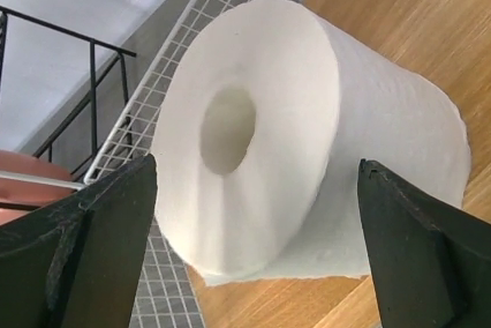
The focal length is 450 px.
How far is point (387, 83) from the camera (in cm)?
16.7
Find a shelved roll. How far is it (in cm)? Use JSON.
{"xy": [353, 131], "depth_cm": 14.6}
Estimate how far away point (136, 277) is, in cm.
13.0
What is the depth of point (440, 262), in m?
0.080
